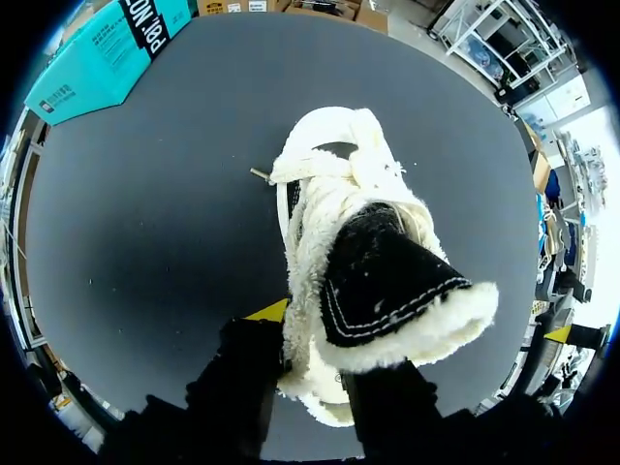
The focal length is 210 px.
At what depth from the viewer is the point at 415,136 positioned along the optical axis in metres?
0.197

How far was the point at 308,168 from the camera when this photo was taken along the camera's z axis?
130 mm

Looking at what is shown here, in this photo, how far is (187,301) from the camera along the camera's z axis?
0.473ft

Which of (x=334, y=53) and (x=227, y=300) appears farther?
(x=334, y=53)

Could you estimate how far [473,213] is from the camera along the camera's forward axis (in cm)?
20.2

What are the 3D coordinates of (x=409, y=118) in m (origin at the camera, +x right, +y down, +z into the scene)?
(0.116, -0.130, 0.200)

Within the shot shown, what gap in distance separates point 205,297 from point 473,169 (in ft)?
1.146

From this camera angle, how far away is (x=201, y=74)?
0.167 metres

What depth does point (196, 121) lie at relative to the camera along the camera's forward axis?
0.161 m

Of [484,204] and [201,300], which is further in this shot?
[484,204]

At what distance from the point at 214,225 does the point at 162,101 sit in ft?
0.569

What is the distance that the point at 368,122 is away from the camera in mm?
125

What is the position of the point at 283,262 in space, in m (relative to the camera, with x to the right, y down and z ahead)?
(-0.023, 0.028, 0.162)

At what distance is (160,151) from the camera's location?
152 mm

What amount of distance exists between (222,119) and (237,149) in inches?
1.62

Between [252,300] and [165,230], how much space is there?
100 mm

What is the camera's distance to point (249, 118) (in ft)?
0.556

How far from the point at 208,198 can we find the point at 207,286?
0.074 m

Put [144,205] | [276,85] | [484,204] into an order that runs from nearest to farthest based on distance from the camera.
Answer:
[144,205] < [276,85] < [484,204]

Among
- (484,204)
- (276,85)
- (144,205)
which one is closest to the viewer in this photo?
(144,205)

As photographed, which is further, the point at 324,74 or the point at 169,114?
the point at 324,74

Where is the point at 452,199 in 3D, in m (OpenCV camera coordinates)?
(0.164, -0.033, 0.197)

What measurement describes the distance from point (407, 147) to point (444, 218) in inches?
3.44
